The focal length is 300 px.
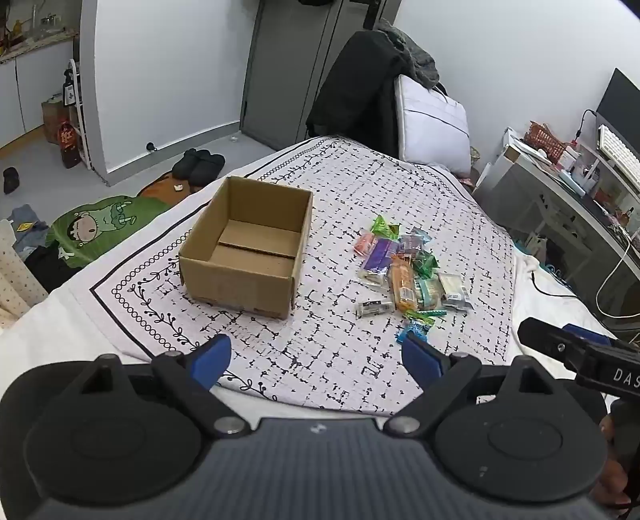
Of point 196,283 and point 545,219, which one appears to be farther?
point 545,219

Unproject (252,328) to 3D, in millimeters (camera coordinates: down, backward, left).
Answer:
(87, -408, 91)

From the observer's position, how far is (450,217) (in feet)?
2.262

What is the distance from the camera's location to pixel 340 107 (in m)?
0.764

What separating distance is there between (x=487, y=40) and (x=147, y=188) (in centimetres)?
159.0

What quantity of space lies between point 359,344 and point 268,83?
1570 millimetres

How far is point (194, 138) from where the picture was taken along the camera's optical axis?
1.448m

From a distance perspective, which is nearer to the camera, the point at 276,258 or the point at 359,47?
the point at 276,258

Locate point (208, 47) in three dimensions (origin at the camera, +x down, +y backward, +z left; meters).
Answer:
(-1.105, -1.119, 0.546)

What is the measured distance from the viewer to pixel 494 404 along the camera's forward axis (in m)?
0.060

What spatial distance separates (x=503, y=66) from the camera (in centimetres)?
76.0

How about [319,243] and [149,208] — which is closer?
[319,243]

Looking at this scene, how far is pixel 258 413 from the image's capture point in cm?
32.5

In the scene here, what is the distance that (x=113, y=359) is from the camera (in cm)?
7.7

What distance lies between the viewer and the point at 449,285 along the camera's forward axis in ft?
1.619

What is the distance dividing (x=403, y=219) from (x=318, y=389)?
1.430 ft

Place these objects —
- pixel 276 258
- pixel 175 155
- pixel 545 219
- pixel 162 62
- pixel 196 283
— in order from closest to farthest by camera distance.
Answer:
pixel 196 283 → pixel 276 258 → pixel 545 219 → pixel 162 62 → pixel 175 155

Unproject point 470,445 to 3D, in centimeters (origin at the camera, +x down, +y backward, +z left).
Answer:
(3.8, -4.8, -3.3)

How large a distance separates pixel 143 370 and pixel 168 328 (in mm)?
329

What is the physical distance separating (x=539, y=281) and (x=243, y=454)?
83.2 centimetres

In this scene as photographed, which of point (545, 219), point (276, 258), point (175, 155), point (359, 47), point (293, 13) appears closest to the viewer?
point (276, 258)

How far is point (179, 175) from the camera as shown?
4.121 ft

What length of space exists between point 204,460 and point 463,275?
0.602 meters
